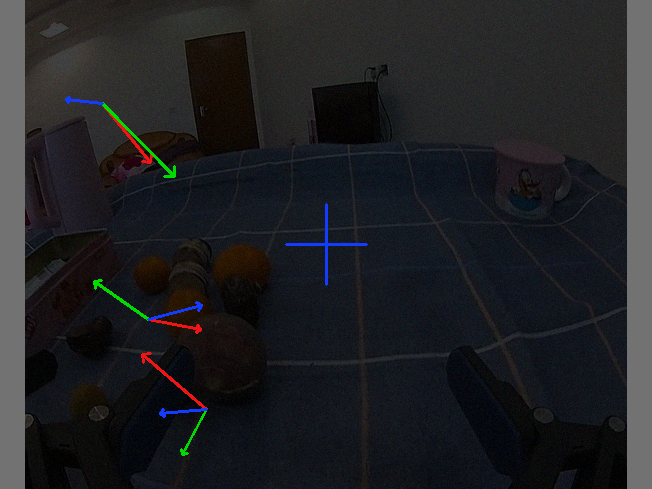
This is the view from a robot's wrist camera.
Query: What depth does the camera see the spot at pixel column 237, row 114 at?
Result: It's 406.7 centimetres away.
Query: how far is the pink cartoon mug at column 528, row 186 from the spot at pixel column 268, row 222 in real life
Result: Close to 32.6 centimetres.
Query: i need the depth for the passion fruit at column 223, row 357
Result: Looks like 13.3 centimetres.
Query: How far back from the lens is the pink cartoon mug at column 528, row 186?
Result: Approximately 31.0 centimetres.
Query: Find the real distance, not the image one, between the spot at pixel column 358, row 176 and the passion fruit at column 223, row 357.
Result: About 35.6 centimetres apart.
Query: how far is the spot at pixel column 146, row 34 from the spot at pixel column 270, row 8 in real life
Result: I get 187.3 centimetres.
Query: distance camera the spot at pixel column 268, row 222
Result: It's about 36.9 centimetres away.
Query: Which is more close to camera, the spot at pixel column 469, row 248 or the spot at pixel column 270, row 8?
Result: The spot at pixel column 469, row 248 is nearer.
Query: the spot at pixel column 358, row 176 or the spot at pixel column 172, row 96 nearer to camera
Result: The nearer one is the spot at pixel column 358, row 176.
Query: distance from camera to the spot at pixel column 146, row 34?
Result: It's about 296.9 centimetres away.
